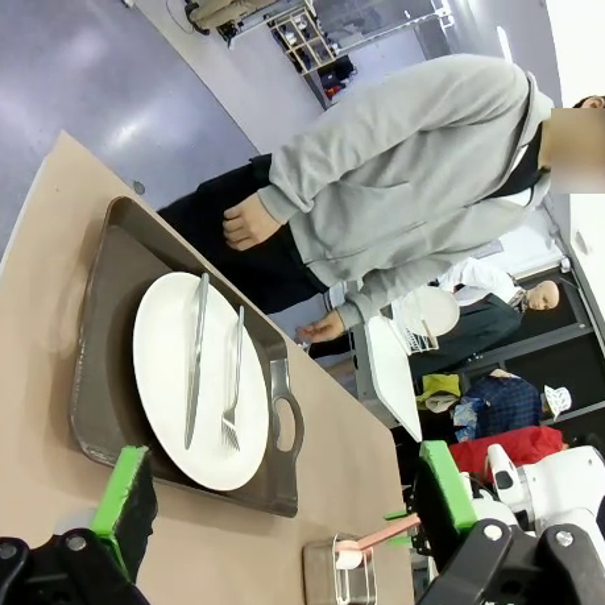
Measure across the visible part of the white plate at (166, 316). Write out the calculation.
Physical size ≈ 25.0 cm
Opposite edges: (171, 275), (230, 489)
Size in pixels = √((230 - 171)² + (489 - 275)²) = 222 px
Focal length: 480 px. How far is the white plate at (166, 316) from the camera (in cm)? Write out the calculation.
Distance = focal length · physical size / size in pixels = 480 · 25.0 / 222 = 54.1 cm
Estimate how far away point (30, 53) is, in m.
1.51
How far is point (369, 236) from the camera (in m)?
0.86
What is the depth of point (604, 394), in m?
3.66
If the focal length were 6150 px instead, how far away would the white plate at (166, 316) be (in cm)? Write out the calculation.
Distance = focal length · physical size / size in pixels = 6150 · 25.0 / 222 = 692.6 cm
